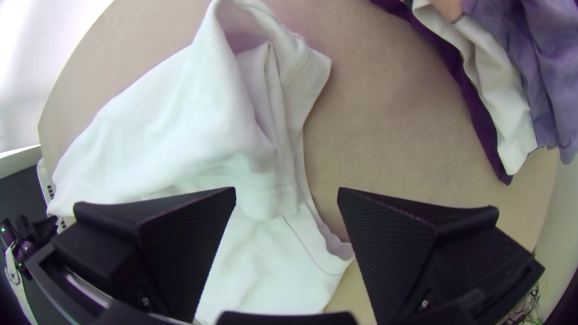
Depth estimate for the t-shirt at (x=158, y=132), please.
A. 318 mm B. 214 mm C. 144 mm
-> C. 144 mm
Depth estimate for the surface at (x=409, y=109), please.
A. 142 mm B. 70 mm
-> A. 142 mm
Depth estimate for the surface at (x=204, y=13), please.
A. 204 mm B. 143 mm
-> B. 143 mm
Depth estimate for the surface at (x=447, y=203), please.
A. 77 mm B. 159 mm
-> B. 159 mm
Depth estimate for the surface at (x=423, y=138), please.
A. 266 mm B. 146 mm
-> B. 146 mm
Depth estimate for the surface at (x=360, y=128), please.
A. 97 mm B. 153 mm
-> B. 153 mm
